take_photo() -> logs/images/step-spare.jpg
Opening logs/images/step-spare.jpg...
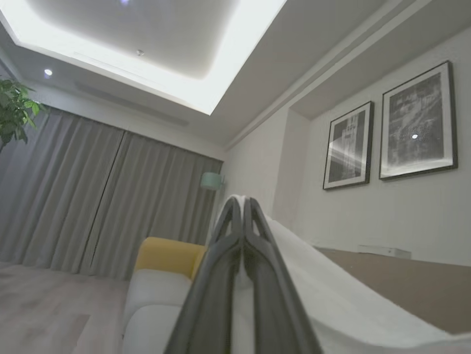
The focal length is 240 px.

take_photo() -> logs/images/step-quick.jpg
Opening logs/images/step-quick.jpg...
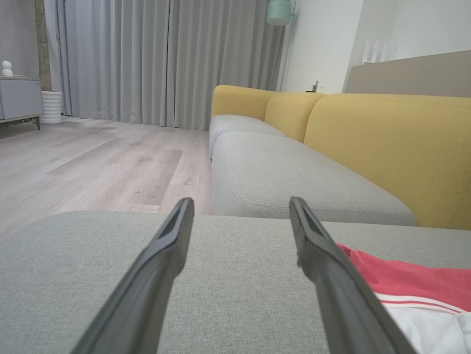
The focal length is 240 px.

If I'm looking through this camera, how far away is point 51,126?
2.65 metres.
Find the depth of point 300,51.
2.78 metres.
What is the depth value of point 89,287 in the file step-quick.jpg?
0.24 metres.
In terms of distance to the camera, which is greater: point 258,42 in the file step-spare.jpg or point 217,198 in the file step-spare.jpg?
Point 217,198 in the file step-spare.jpg.
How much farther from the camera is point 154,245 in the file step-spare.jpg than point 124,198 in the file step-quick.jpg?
1.44 metres.
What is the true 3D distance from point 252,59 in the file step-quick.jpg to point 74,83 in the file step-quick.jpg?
2.50 metres.
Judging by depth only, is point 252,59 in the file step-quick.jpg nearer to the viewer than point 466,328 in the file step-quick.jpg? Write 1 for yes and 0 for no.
0
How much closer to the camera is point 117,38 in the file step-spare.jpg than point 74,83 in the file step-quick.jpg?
0.86 metres.
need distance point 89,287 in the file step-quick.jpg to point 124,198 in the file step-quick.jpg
1.11 metres.
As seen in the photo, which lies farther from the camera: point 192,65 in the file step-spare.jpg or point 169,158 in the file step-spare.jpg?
Point 169,158 in the file step-spare.jpg.
